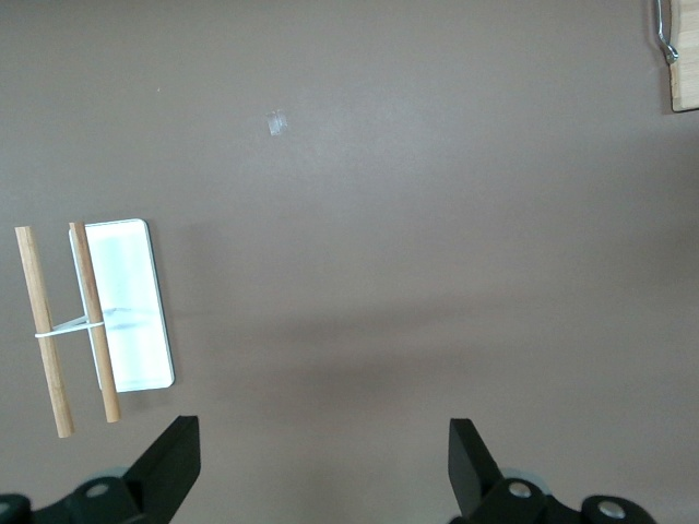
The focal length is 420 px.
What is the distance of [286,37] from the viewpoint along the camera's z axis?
54.6cm

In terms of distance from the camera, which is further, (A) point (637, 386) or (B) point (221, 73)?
(A) point (637, 386)

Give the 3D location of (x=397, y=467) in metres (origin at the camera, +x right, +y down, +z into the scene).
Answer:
(0.065, 0.296, 0.620)

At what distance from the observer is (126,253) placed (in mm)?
584

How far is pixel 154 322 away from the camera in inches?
23.44

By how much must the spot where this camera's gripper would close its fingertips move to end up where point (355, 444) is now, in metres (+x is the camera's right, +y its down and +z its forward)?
(0.014, 0.198, 0.452)

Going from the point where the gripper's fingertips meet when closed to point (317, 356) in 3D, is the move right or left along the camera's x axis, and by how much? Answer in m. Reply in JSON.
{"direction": "left", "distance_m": 0.040}

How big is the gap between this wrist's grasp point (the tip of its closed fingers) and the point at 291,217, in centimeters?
43.7

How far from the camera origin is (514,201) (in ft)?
1.858

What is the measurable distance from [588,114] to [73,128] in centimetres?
68.6

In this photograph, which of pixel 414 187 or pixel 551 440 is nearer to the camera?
pixel 414 187

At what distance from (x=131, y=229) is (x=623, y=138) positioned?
672mm

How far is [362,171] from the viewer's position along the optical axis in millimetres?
566

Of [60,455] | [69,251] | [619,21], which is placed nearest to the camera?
[619,21]

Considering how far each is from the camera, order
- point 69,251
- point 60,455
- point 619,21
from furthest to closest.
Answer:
point 60,455, point 69,251, point 619,21

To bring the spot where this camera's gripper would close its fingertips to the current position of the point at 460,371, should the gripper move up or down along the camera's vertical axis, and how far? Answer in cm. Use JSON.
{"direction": "down", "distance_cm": 8.6}

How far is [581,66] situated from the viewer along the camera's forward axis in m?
0.543

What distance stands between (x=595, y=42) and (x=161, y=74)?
22.32 inches

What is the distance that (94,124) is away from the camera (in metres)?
0.566

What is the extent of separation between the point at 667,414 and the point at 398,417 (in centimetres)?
38.5

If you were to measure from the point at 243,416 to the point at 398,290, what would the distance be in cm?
29.1

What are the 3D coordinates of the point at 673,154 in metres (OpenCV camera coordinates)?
(0.424, -0.148, 0.555)

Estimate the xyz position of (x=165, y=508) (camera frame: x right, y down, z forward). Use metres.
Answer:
(-0.055, 0.071, 0.123)

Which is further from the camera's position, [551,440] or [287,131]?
[551,440]

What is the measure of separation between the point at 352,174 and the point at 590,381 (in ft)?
1.458

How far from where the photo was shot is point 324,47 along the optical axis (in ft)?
1.792

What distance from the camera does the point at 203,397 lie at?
0.612 metres
